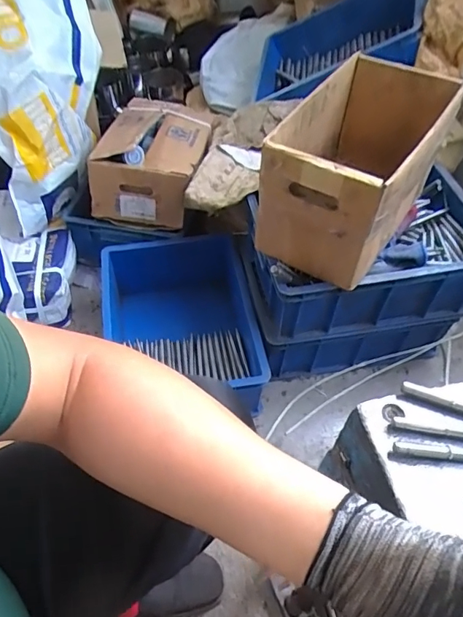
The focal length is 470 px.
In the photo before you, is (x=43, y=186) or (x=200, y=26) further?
(x=200, y=26)

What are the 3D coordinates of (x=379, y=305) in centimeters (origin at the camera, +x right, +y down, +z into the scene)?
(26.2, -0.1, 86.7)

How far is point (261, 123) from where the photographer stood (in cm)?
115.0

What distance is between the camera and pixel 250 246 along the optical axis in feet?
3.329

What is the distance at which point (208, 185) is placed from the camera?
0.962 meters

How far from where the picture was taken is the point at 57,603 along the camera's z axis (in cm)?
37.5

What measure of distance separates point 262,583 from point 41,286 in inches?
29.33

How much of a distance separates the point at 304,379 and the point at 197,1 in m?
1.310

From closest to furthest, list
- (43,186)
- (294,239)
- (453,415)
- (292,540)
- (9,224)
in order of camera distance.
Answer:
(292,540) → (453,415) → (294,239) → (43,186) → (9,224)

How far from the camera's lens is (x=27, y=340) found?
32.7 centimetres

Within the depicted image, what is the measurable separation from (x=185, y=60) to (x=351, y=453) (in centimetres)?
155.7

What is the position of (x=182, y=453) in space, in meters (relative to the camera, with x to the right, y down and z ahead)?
(-0.034, 0.101, 0.316)

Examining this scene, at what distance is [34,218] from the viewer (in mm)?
1067

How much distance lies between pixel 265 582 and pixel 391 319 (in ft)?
1.708

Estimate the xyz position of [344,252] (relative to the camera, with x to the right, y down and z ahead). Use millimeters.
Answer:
(170, -82, 742)

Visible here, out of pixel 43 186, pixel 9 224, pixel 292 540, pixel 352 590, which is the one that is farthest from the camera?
pixel 9 224

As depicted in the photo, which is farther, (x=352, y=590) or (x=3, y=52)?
(x=3, y=52)

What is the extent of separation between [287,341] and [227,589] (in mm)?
445

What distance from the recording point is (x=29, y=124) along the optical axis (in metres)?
0.982

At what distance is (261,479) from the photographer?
30.6 centimetres

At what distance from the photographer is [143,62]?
161.9 cm

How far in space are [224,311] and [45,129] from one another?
55.5 cm

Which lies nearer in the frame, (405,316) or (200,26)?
(405,316)
